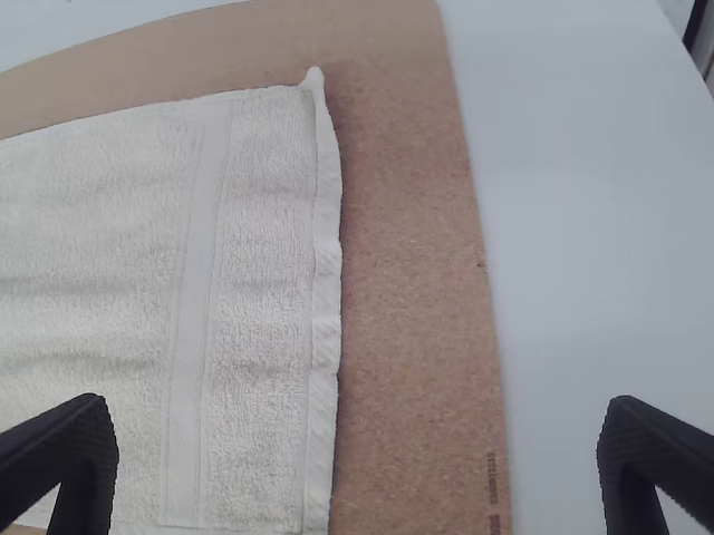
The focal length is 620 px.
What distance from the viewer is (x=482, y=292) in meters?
0.29

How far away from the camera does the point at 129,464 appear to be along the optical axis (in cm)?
27.2

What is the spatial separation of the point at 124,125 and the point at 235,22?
113 mm

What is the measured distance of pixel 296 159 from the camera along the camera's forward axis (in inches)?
13.15

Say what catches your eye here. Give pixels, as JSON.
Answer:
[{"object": "flat woven band", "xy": [196, 323]}]

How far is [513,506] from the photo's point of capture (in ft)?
0.82

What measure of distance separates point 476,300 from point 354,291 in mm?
59

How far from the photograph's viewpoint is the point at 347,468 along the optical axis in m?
0.27

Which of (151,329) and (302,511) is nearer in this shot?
(302,511)

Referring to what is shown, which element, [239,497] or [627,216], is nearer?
[239,497]

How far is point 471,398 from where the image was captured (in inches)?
10.73

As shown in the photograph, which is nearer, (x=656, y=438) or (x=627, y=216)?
(x=656, y=438)

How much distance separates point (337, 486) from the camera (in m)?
0.26

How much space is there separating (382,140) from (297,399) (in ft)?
0.49

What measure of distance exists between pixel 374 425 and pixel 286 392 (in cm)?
4.3

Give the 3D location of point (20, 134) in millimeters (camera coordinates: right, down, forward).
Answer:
(-263, -113, 385)

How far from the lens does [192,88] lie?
0.38m

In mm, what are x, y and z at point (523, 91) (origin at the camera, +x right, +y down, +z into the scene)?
(96, -115, 345)
